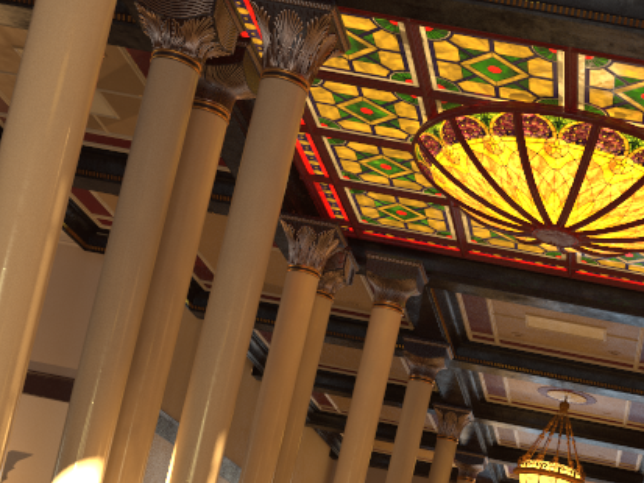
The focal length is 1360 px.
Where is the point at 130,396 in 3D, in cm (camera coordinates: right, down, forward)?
(-149, 120, 1094)

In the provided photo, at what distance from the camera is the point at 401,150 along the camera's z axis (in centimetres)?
1354

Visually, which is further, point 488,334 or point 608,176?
point 488,334

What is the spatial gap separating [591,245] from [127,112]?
4.88 metres

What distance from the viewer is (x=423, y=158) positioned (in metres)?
13.3

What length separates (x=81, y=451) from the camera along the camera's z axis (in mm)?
9988

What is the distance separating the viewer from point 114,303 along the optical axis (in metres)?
10.3

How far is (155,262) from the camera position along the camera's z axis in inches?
444

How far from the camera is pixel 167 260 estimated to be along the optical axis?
11.2 meters

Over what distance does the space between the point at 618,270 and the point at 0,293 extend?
387 inches

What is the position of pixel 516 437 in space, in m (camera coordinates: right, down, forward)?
(3.64, 3.55, 25.63)

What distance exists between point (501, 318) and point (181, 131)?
333 inches

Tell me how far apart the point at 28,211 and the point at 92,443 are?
11.7 ft

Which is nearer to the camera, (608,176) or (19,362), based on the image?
(19,362)

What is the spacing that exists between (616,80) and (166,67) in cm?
343

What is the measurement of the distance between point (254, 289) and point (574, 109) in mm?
3311

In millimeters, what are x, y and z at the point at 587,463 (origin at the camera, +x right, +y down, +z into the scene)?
(5172, 4186, 26377)

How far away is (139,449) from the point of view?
10.9m

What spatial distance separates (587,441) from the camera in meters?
23.1

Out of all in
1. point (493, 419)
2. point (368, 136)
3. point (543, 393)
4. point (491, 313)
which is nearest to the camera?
point (368, 136)

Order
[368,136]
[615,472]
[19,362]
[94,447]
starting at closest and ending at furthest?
[19,362], [94,447], [368,136], [615,472]

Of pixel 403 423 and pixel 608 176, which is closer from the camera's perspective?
pixel 608 176

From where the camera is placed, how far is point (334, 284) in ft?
52.9
